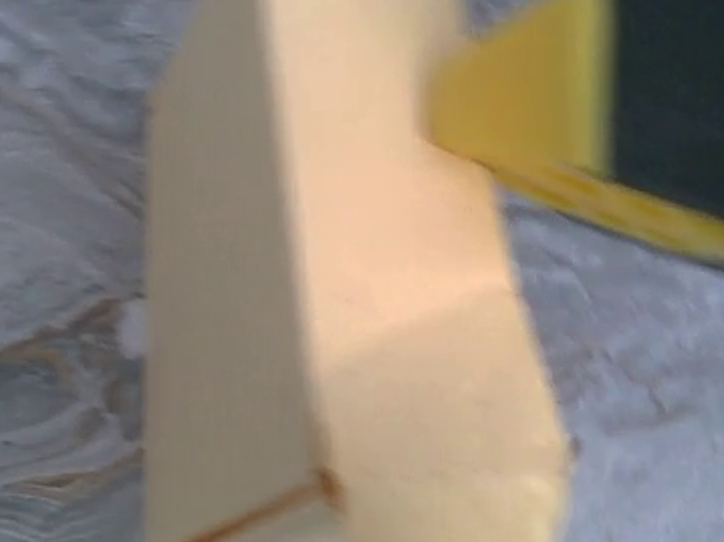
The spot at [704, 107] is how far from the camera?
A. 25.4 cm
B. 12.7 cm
B.
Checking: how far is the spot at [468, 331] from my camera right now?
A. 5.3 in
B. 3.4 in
A.
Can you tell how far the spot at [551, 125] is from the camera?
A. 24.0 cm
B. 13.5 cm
B.
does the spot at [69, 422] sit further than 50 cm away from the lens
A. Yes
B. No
B.
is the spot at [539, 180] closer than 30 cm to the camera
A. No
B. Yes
B.
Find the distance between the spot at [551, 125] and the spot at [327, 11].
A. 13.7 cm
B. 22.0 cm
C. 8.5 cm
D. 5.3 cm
D.
